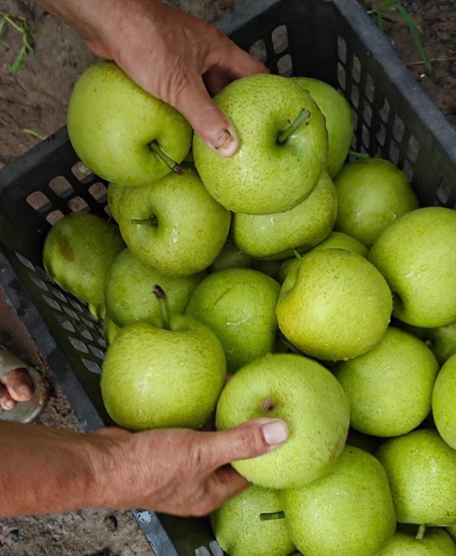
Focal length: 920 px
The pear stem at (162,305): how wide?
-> 0.005 m.
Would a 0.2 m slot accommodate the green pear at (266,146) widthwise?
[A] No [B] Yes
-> [B] Yes
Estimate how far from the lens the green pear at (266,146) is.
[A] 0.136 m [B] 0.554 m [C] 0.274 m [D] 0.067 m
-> [B] 0.554 m
